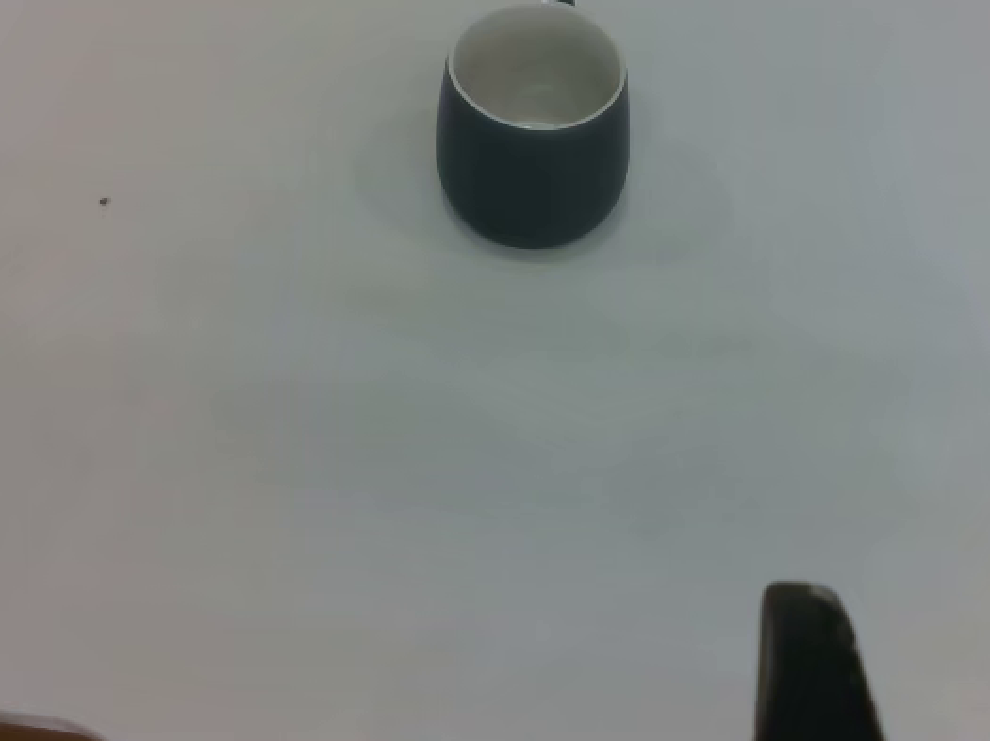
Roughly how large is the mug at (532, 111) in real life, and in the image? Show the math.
Real span ~ 11.6 cm
Endpoints: (532, 4), (532, 247)
Span in the image = 247 - 4 = 243 px
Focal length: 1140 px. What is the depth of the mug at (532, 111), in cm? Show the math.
Distance = focal length * real span / span in the image = 1140 * 11.6 / 243 = 54.4 cm
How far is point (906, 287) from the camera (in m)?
0.559
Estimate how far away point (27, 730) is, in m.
0.435
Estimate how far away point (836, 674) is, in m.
0.105
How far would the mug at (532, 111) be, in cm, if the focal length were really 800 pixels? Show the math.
Distance = focal length * real span / span in the image = 800 * 11.6 / 243 = 38.2 cm
